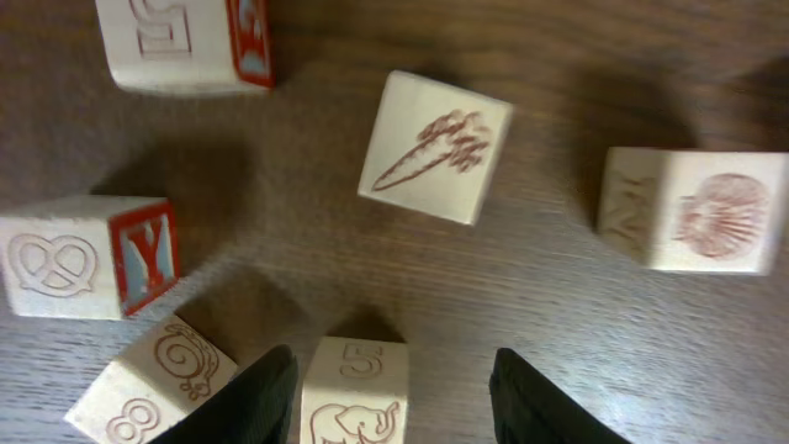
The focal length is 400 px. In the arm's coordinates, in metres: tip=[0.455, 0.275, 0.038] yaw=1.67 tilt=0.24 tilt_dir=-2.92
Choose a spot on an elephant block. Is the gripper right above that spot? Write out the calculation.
Elephant block: at (354, 395)
Spot straight below the gripper: (394, 297)
Gap right in the image ≈ -0.011 m
Gap up in the image ≈ -0.018 m
Image right, in the arm's axes = (cos(yaw), sin(yaw)) = (cos(1.67), sin(1.67)) = (-0.099, 0.995)
Image up, in the arm's axes = (-sin(yaw), cos(yaw)) = (-0.995, -0.099)
Move = gap right × image right + gap up × image up = -0.011 × (-0.099, 0.995) + (-0.018) × (-0.995, -0.099) = (0.019, -0.009) m
Target = tip + move = (0.455, 0.275) + (0.019, -0.009) = (0.474, 0.266) m
Length of the move = √(0.019² + (-0.009)²) = 0.021 m
Lined up (within 0.02 m)? 0.021 ≥ 0.02, so no
